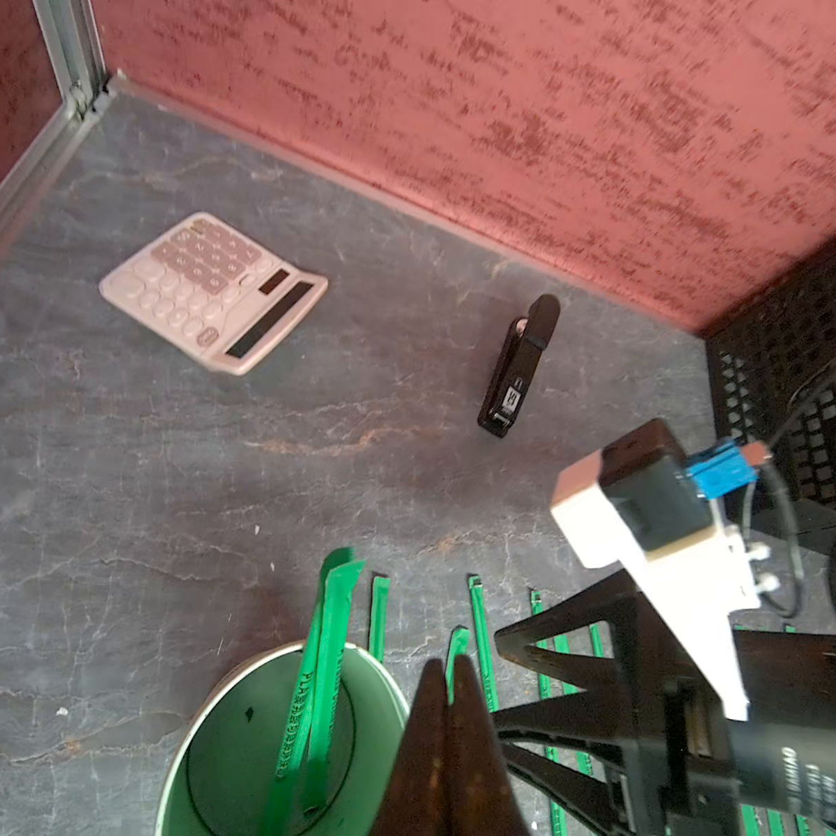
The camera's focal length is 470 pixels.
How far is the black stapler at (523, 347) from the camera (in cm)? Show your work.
Real size ~ 15.0 cm
Edges: (489, 431), (546, 294)
Size in the image = sqrt((546 - 489)**2 + (431 - 294)**2) = 148 px
Distance = focal length * real size / size in the image = 470 * 15.0 / 148 = 47.6 cm
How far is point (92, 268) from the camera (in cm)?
38.7
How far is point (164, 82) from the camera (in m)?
0.495
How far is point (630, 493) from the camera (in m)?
0.155
